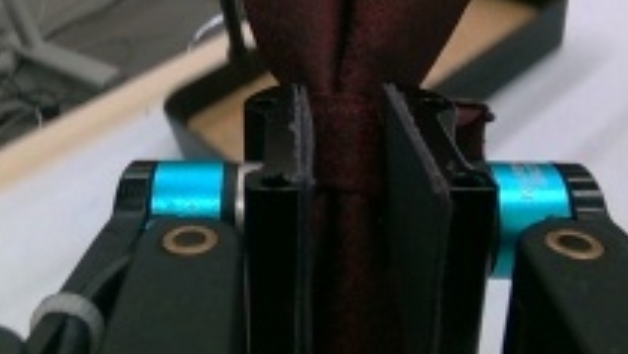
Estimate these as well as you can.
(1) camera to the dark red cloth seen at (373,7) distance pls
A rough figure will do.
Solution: Approximately 0.11 metres
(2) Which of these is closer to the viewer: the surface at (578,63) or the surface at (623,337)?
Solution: The surface at (623,337)
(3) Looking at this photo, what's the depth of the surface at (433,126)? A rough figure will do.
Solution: Approximately 0.09 metres
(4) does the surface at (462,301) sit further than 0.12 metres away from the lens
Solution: No
